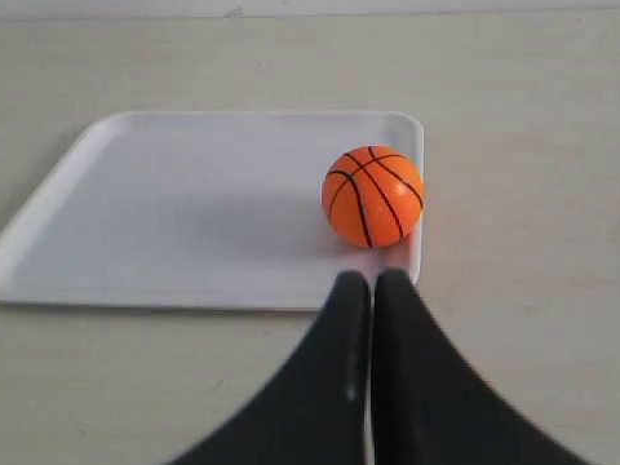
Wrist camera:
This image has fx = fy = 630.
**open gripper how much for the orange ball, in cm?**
5.9

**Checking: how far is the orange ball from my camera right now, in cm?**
34.9

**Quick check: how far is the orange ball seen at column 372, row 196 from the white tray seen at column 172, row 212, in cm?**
15.6

